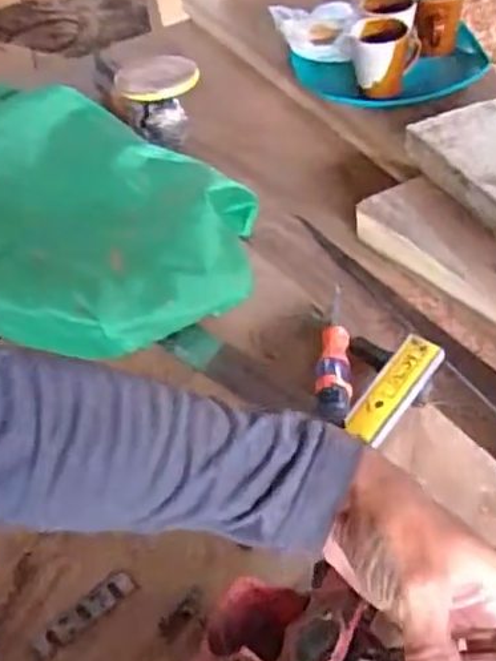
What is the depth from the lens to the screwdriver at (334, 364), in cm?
68.0
